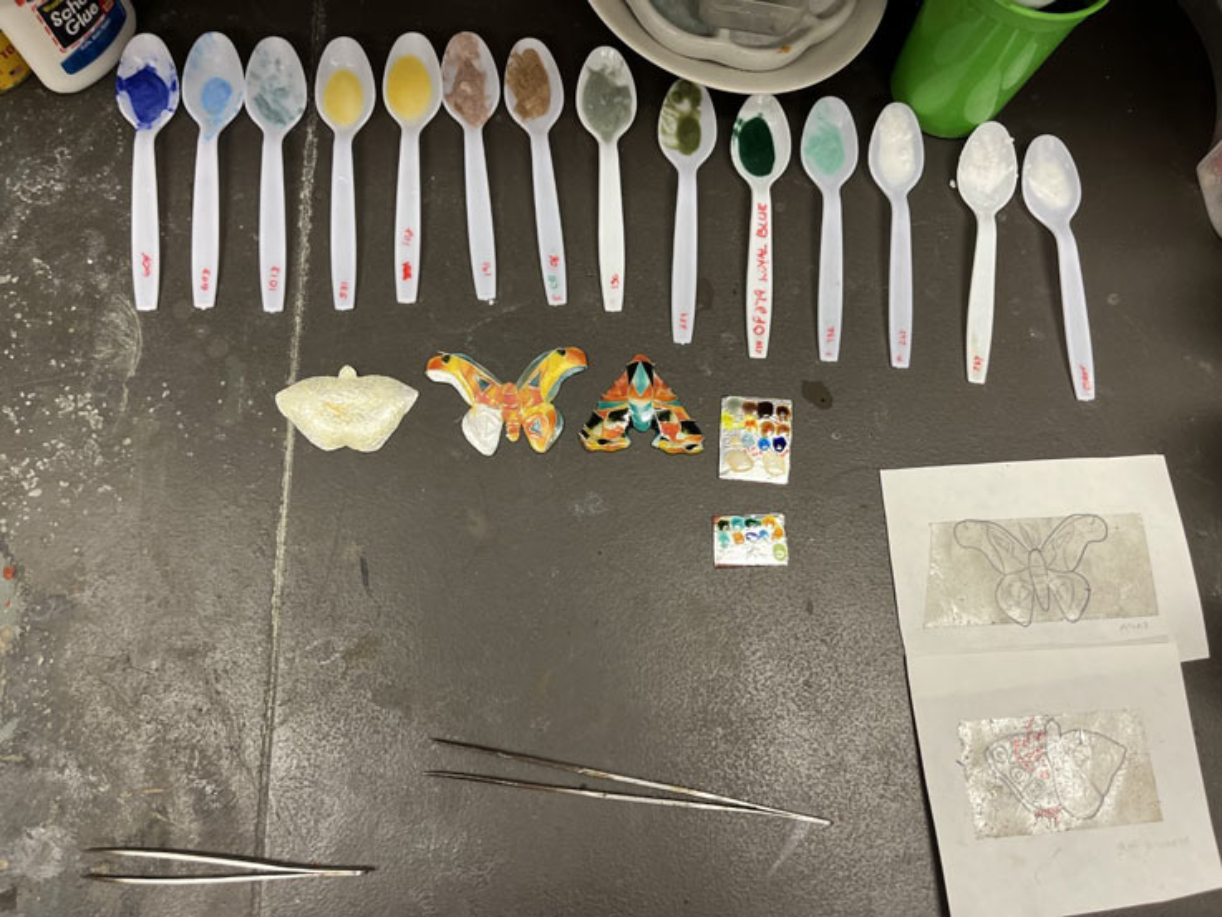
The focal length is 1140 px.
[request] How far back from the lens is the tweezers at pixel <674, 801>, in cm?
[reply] About 54.1 cm.
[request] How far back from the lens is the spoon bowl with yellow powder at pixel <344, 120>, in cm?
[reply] About 60.4 cm.
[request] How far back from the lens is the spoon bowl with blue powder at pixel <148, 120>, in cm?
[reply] About 59.8 cm.
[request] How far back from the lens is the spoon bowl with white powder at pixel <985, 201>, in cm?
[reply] About 61.5 cm.
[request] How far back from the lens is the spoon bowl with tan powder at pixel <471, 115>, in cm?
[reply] About 61.0 cm.
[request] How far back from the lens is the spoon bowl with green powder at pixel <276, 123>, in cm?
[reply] About 60.1 cm.
